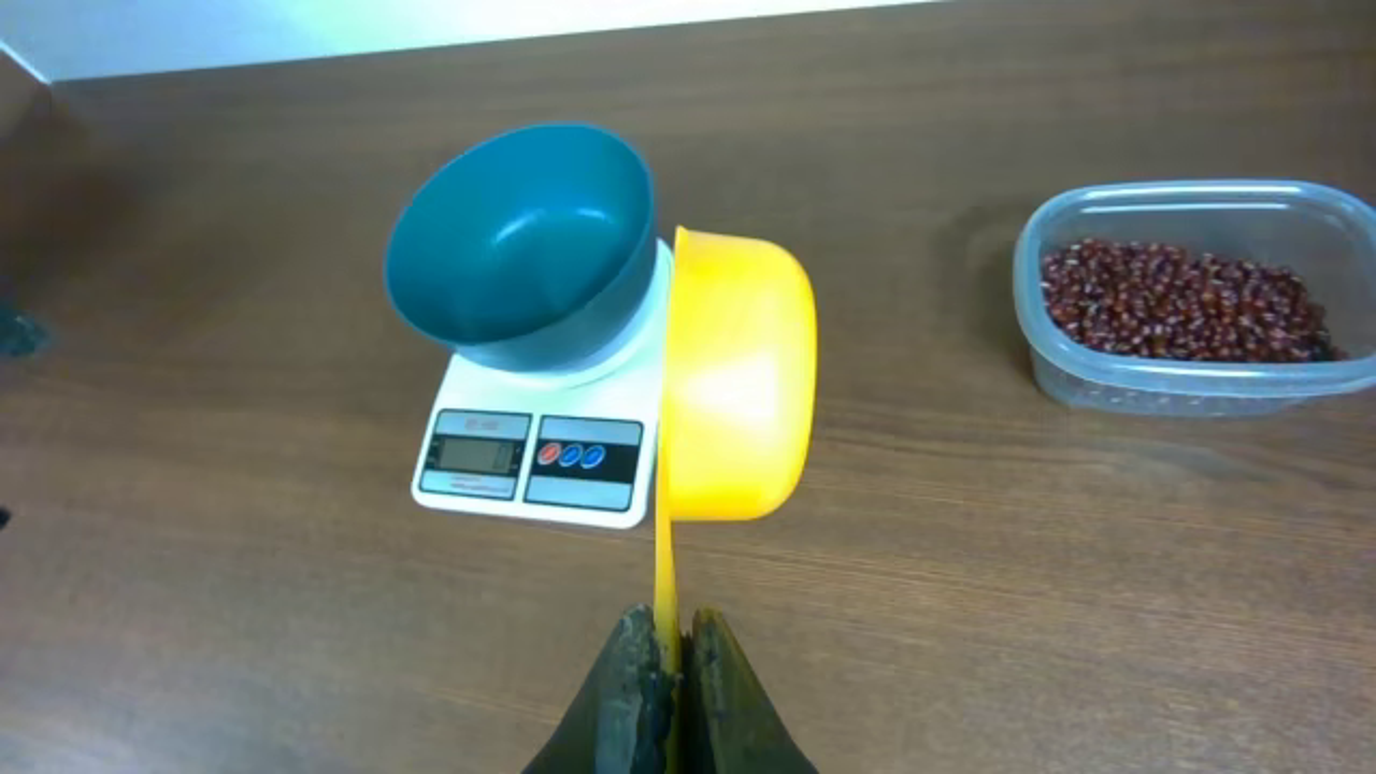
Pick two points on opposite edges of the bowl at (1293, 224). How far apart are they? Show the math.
Physical span ≈ 12.1 cm
Opposite edges: (1194, 181), (1194, 416)
Span in pixels = 416 - 181 = 235 px
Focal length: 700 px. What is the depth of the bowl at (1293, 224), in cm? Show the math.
Depth = focal length · physical span / span in pixels = 700 · 12.1 / 235 = 36.0 cm
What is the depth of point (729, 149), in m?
0.553
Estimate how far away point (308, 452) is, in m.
0.491
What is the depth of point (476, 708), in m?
0.379
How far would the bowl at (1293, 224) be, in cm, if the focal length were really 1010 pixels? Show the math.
Depth = focal length · physical span / span in pixels = 1010 · 12.1 / 235 = 52.0 cm
